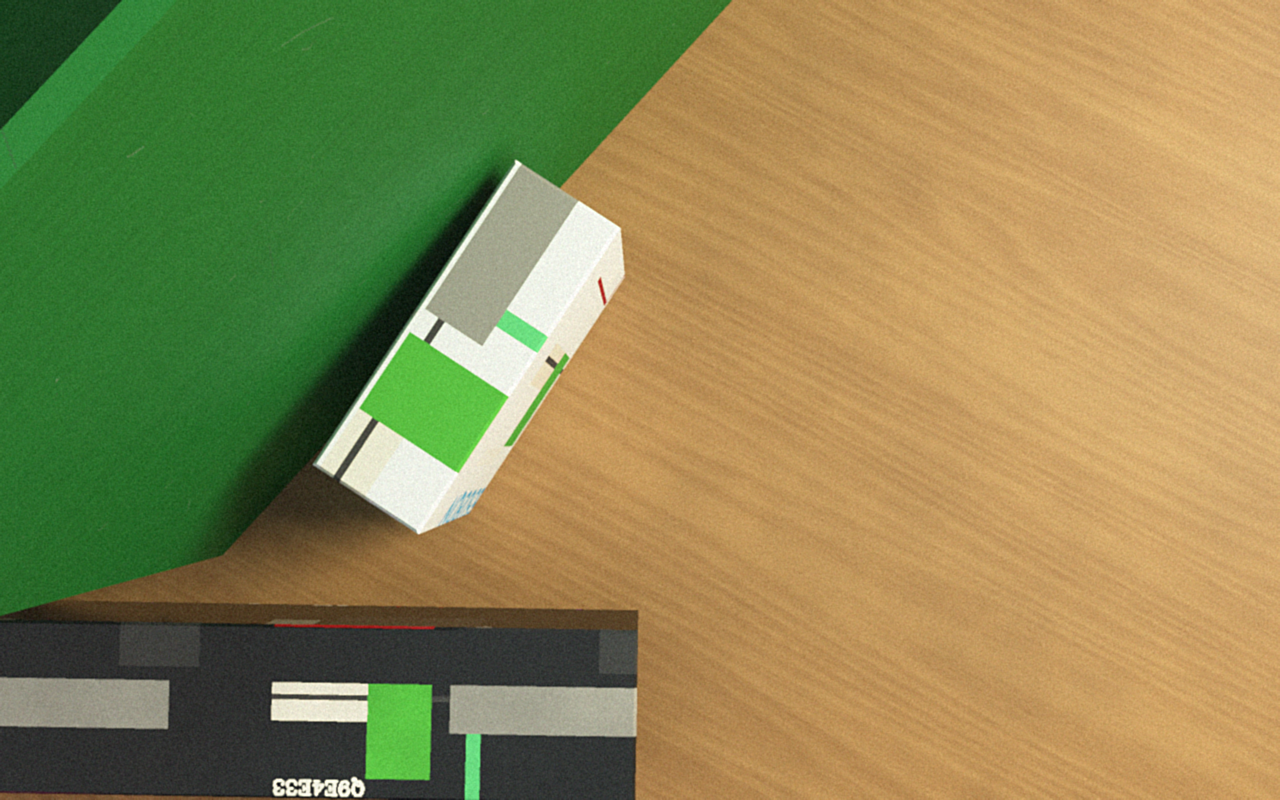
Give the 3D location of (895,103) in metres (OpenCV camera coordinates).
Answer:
(0.076, -0.089, 0.346)

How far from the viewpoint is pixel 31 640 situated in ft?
0.992

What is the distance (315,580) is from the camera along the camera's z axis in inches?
13.41

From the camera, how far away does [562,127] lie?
0.295 m

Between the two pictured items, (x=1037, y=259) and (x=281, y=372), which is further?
(x=1037, y=259)

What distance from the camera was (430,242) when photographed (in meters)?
0.274

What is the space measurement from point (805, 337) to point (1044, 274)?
74 millimetres

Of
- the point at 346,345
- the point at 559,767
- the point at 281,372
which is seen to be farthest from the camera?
the point at 559,767

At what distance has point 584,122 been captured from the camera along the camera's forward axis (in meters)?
0.310

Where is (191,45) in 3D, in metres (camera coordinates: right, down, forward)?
(-0.051, -0.041, 0.133)

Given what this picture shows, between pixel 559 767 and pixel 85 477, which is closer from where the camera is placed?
pixel 85 477

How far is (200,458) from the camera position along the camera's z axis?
25.2cm

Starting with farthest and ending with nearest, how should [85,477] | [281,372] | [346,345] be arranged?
[346,345] → [281,372] → [85,477]

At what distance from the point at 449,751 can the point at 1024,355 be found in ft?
0.652

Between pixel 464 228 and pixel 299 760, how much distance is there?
0.474 ft

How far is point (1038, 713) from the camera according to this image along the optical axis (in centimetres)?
33.9

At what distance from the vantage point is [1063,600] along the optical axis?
0.341 meters

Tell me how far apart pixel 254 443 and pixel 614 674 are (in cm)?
10.8

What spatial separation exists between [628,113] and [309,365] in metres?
0.132

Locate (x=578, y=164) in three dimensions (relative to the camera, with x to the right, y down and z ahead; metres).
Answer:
(-0.018, -0.070, 0.342)

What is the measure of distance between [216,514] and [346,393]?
0.046 metres

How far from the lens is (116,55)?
124mm
